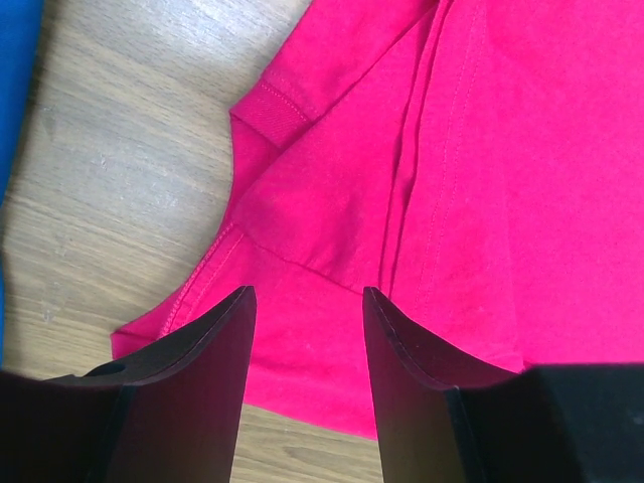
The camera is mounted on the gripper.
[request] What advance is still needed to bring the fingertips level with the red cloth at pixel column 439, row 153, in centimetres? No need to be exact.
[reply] 8cm from the fingertips.
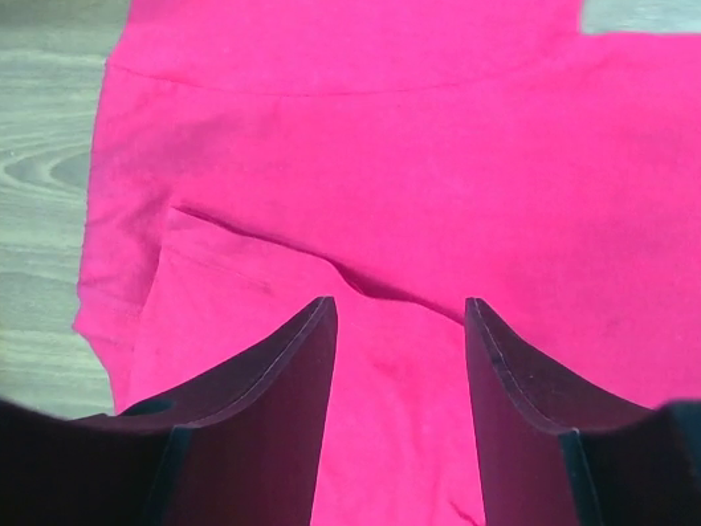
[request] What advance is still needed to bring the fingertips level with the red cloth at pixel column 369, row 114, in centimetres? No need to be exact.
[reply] 12cm from the fingertips.
